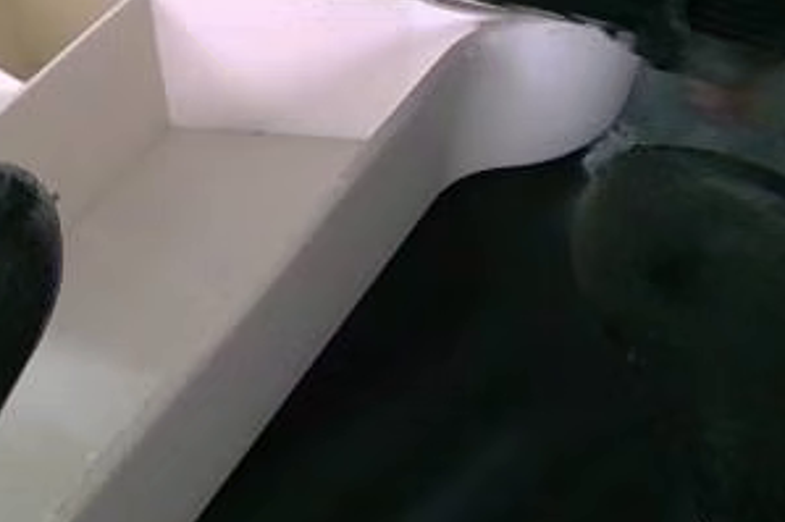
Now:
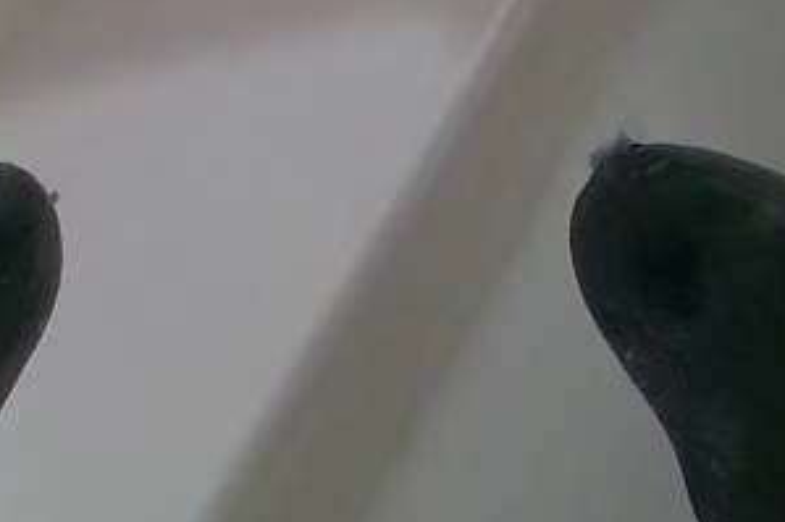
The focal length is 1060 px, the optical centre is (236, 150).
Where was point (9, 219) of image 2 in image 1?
on the gripper
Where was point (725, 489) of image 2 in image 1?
on the gripper
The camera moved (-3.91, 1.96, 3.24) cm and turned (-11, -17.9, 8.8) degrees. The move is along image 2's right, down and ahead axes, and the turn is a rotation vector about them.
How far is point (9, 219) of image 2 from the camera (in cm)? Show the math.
Same point in image 1: it moves with the camera, so can't triangulate
Depth by eye ~ 8.9 cm
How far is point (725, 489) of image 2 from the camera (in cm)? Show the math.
Same point in image 1: it moves with the camera, so can't triangulate
Depth by eye ~ 7.8 cm
